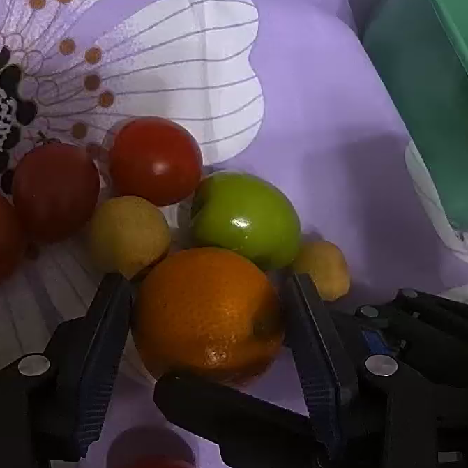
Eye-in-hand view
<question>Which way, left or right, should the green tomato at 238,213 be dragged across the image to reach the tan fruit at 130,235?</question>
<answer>left</answer>
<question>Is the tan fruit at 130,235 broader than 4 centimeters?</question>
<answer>No.</answer>
